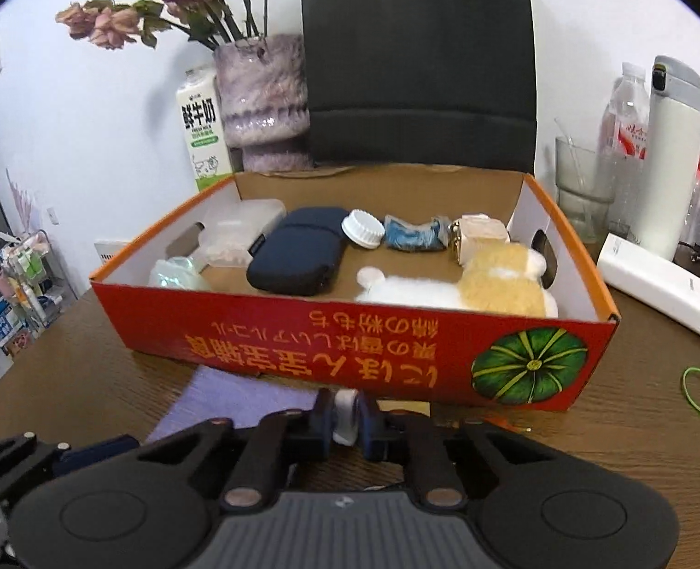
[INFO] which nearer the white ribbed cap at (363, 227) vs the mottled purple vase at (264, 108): white ribbed cap
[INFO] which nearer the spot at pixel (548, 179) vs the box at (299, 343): box at (299, 343)
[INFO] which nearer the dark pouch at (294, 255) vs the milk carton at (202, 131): dark pouch
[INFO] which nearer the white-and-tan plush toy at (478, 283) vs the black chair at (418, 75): white-and-tan plush toy
